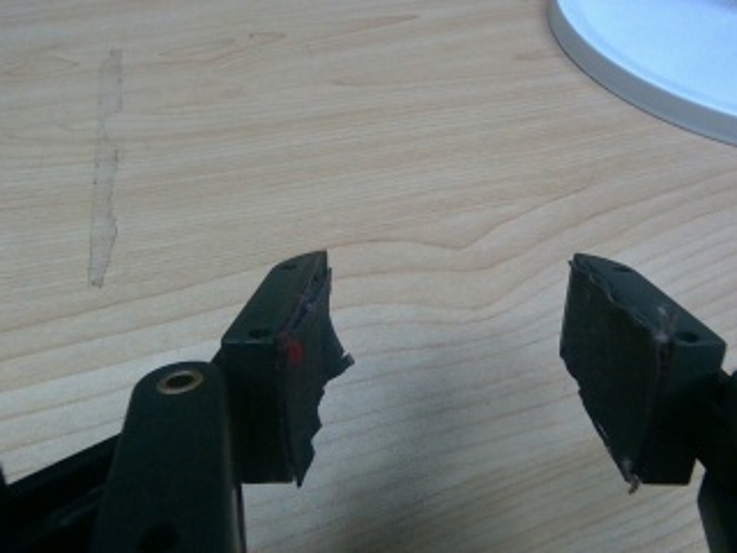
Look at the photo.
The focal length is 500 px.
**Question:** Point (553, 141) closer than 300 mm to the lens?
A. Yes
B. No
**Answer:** A

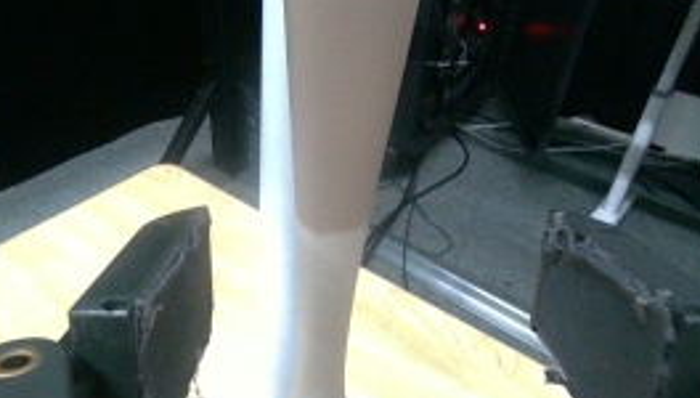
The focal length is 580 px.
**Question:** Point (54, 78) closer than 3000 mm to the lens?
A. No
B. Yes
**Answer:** B

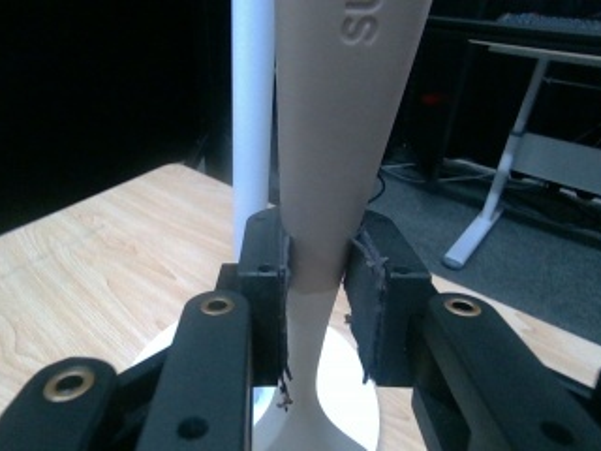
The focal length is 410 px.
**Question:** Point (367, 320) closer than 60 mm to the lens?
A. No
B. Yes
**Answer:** A

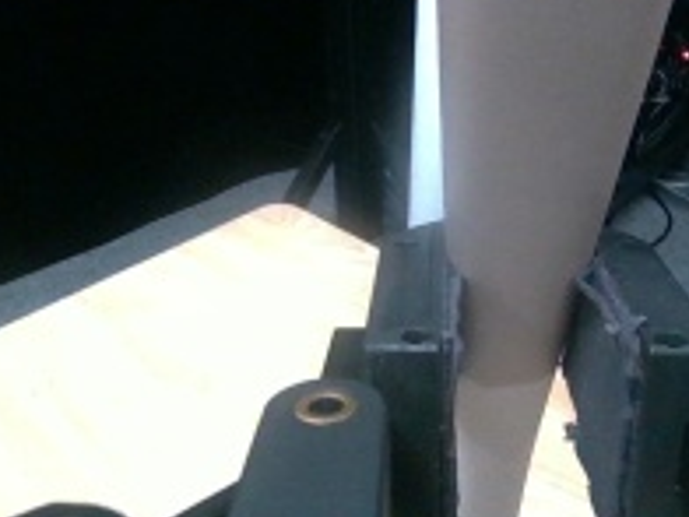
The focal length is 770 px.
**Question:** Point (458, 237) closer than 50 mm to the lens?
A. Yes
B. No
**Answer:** B

